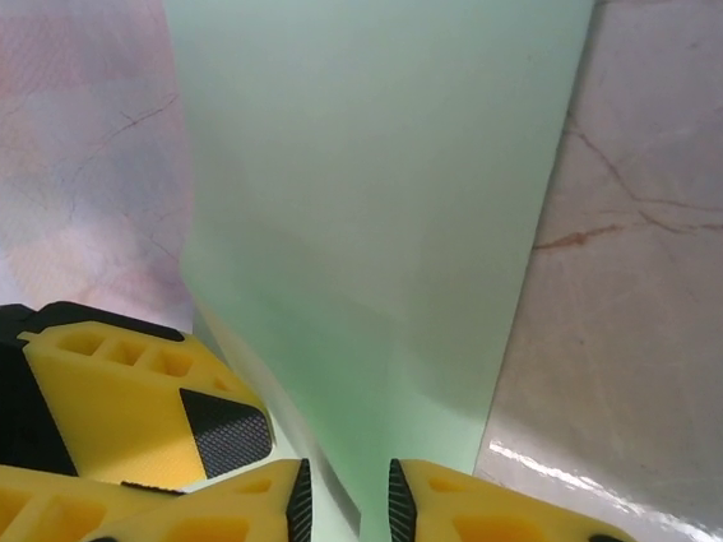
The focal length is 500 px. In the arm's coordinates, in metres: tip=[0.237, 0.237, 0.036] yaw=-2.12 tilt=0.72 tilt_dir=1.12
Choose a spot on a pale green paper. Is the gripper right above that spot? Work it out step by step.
Pale green paper: at (375, 126)
Going straight down, the gripper lands at: (432, 405)
Gap right in the picture: about -0.015 m
Gap up in the picture: about 0.057 m
Picture right, in the arm's axes = (cos(yaw), sin(yaw)) = (cos(-2.12), sin(-2.12)) = (-0.522, -0.853)
Picture up, in the arm's axes = (-sin(yaw), cos(yaw)) = (0.853, -0.522)
Move = gap right * picture right + gap up * picture up = -0.015 * (-0.522, -0.853) + 0.057 * (0.853, -0.522) = (0.056, -0.017) m
Target = tip + move = (0.237, 0.237) + (0.056, -0.017) = (0.293, 0.220) m
Length of the move = sqrt(0.056^2 + (-0.017)^2) = 0.059 m
Lined up (within 0.02 m)? 0.059 >= 0.02, so no
